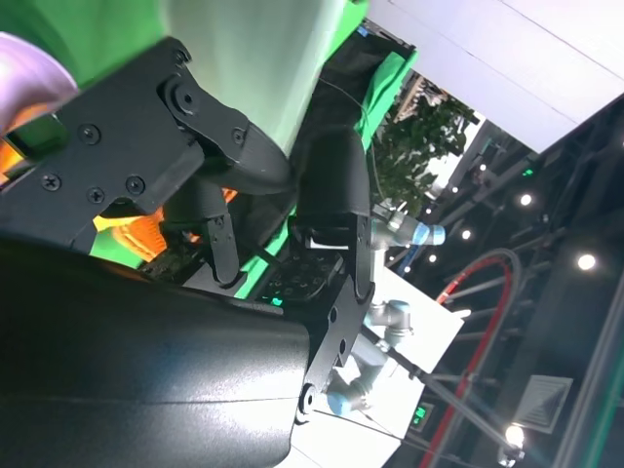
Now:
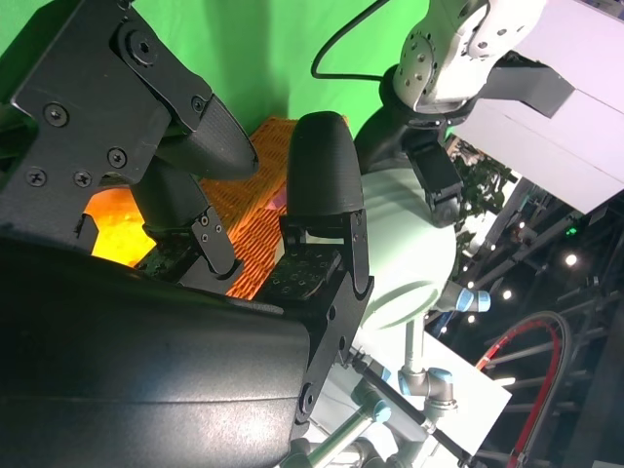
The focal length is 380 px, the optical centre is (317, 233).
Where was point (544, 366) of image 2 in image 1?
[496, 298]
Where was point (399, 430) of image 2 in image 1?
[361, 356]
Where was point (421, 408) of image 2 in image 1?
[382, 336]
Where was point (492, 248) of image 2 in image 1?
[454, 190]
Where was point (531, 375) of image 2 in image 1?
[484, 307]
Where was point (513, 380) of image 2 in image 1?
[468, 312]
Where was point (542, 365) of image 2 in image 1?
[495, 297]
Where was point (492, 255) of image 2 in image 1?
[454, 198]
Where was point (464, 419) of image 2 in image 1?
[420, 345]
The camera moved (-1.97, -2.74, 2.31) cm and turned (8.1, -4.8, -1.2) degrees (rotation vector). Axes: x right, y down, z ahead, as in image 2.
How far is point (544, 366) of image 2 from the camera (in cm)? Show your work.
Same point in image 1: (496, 298)
Lens distortion: small
Corrected for the turn = (496, 298) rotated by (-8.1, 4.8, 1.2) degrees = (542, 364)
Disparity in x = 542 − 544 = -2 px, too small to triangulate
Depth ≈ 441.1 cm
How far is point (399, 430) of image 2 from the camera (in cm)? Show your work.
Same point in image 1: (361, 356)
Lens distortion: small
Corrected for the turn = (361, 356) rotated by (-8.1, 4.8, 1.2) degrees = (394, 422)
Disparity in y = 422 − 430 = -8 px, too small to triangulate
Depth ≈ 164.0 cm
